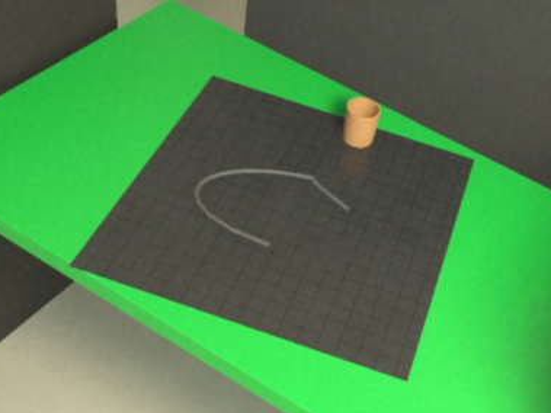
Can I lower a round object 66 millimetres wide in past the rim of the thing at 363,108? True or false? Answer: False
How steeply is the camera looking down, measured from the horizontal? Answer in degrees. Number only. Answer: 44
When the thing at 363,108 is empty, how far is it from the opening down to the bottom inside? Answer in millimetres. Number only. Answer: 49
